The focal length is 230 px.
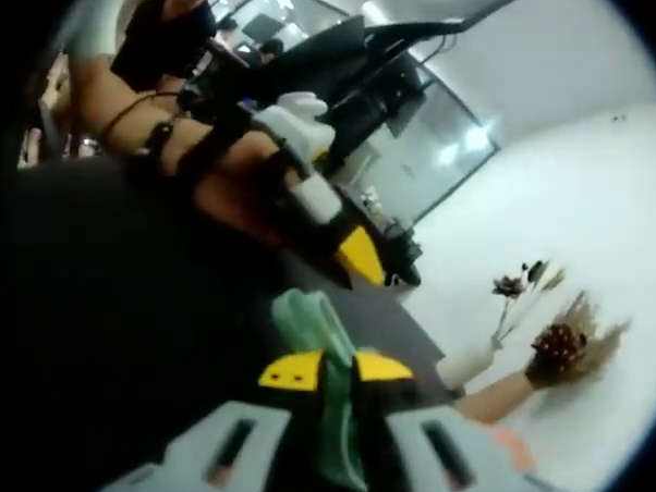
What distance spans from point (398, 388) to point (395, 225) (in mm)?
1150

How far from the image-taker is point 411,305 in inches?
40.62

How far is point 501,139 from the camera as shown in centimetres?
164.3

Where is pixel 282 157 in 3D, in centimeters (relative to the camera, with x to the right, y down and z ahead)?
(-3.4, -6.5, 15.6)

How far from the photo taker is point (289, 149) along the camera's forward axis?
15.8 cm

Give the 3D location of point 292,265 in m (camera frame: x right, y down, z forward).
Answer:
(-0.040, 0.022, 0.257)

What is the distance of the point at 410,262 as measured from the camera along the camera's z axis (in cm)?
112.6

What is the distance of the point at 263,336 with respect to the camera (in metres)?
0.152

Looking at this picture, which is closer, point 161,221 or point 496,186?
point 161,221

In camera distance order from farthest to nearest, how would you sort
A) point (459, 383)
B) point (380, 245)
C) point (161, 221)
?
point (380, 245) → point (459, 383) → point (161, 221)

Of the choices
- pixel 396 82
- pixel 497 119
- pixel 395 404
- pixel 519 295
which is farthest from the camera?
pixel 497 119

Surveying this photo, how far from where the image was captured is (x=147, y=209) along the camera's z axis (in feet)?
0.435

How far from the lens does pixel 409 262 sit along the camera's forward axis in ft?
3.680

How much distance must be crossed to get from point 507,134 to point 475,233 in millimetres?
1462

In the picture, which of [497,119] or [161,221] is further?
[497,119]

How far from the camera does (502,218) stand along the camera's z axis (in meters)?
0.901

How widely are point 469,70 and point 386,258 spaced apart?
189.1 centimetres

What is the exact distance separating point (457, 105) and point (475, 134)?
0.372 metres

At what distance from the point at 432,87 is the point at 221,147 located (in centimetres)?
257.9

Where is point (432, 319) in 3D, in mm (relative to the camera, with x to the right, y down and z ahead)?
(409, 294, 807)

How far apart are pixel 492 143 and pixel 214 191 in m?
2.617

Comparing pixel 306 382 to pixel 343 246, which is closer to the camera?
pixel 306 382

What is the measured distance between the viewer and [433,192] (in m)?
2.044
